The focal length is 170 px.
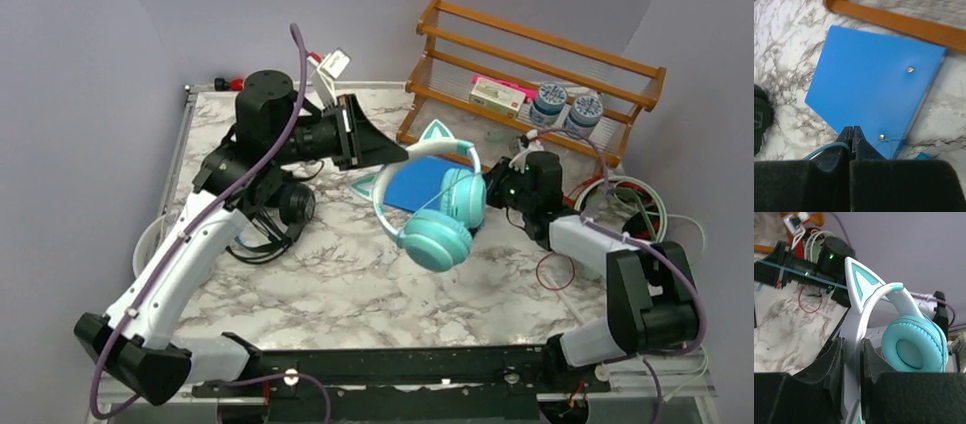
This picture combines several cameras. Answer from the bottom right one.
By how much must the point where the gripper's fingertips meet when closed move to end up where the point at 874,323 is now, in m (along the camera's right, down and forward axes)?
(0.082, 0.007, 0.783)

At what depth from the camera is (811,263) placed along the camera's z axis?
401mm

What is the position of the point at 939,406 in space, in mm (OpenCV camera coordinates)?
(14, 16, 30)

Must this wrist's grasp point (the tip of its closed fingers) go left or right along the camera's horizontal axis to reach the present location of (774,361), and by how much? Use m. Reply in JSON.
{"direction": "left", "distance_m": 0.235}

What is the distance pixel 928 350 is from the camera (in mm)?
194

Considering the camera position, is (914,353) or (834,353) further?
(914,353)

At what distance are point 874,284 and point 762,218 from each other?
0.51m

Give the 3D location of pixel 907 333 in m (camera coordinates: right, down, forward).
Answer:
(0.057, 0.019, 0.205)

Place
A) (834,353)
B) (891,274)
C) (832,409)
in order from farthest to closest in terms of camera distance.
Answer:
(891,274) → (834,353) → (832,409)

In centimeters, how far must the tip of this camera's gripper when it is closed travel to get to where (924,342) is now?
9.0

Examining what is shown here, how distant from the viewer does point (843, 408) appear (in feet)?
0.36

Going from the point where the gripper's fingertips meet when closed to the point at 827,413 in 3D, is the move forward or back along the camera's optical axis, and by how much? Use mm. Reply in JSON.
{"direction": "back", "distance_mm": 81}

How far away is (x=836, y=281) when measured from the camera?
16.40 inches

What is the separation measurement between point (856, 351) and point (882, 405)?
10.5 cm

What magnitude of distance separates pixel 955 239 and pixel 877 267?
11.65 inches

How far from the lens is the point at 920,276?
0.67m

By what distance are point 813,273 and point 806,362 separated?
0.30 meters

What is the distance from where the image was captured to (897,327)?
0.21 m

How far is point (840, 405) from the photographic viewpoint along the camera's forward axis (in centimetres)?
9.5

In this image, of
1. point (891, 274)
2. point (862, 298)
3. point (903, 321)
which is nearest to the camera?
point (862, 298)

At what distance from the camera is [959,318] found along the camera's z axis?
27.64 inches

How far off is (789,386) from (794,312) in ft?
1.90

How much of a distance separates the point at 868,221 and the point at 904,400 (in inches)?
28.30

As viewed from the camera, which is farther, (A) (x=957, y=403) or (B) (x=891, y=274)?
(B) (x=891, y=274)

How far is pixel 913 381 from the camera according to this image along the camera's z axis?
33 mm

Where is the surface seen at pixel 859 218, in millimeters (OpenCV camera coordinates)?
(-2, -373, 651)

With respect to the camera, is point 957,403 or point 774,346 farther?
point 774,346
